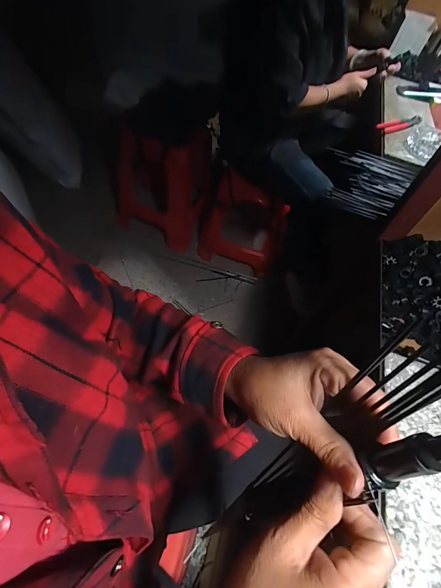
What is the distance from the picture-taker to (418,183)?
0.479m

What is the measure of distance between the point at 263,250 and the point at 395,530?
1198 millimetres

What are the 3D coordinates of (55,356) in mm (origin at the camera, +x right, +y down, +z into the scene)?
(-105, 40, 191)

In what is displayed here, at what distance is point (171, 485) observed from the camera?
35.2 cm

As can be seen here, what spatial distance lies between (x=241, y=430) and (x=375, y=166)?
663 mm

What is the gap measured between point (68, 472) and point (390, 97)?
55.75 inches

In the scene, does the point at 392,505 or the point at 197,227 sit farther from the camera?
the point at 197,227

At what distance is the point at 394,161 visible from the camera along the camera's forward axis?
30.28 inches

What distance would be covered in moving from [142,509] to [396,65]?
3.999ft

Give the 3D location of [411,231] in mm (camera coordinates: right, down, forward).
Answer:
(343, -112, 535)

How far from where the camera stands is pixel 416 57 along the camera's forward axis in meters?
1.223

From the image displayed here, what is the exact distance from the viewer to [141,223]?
168.0 cm

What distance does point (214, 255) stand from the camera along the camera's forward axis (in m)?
1.537

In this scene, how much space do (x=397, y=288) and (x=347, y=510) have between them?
0.395m

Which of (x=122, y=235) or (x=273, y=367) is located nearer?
(x=273, y=367)

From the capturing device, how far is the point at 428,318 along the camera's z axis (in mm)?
461

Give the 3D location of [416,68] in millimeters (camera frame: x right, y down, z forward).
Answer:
(800, -917, 1215)

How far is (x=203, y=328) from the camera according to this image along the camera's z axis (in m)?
0.296

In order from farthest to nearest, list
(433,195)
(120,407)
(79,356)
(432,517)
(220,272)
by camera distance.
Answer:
1. (220,272)
2. (433,195)
3. (432,517)
4. (120,407)
5. (79,356)

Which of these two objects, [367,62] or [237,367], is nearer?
[237,367]

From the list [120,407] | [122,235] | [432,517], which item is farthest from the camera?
[122,235]

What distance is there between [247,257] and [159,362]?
1234 millimetres

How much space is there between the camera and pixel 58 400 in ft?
0.654
